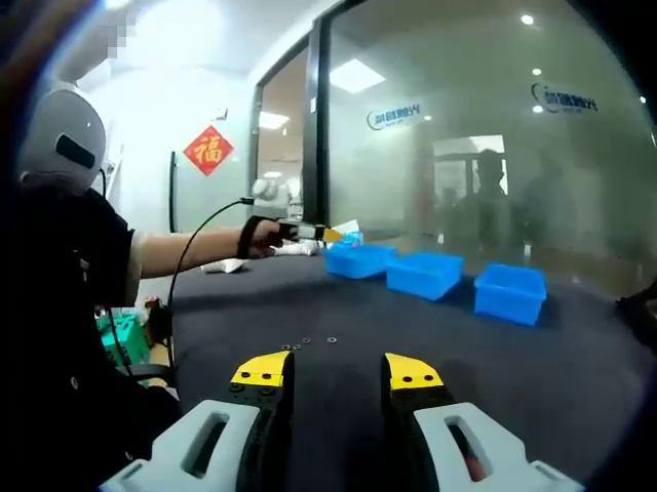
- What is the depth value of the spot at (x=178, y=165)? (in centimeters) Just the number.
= 129.2
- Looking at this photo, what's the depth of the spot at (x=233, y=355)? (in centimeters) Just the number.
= 20.1
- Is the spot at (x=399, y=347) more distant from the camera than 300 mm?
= No.
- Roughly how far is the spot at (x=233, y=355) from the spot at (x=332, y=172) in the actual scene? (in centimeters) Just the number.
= 92.8
